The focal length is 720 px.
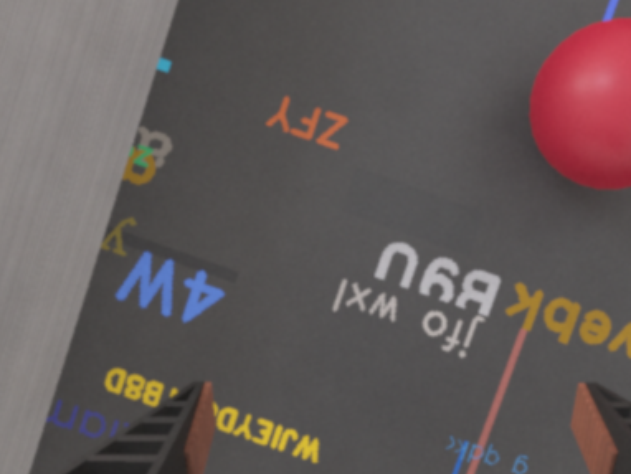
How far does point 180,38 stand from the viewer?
0.216 metres

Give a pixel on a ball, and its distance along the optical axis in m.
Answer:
(618, 103), 0.167 m

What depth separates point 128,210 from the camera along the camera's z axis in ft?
0.710

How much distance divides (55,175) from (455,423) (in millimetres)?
128

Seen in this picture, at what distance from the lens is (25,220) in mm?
166

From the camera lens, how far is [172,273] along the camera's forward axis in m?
0.215

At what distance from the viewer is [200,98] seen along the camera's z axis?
21.6 centimetres

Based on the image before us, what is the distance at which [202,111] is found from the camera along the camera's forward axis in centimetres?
21.5

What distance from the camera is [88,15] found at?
16.5cm

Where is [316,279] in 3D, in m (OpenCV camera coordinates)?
(0.000, 0.013, 0.213)

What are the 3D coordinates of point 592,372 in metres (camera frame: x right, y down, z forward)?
(0.082, 0.040, 0.207)

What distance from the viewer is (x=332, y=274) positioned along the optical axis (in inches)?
8.36

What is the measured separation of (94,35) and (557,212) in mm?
132
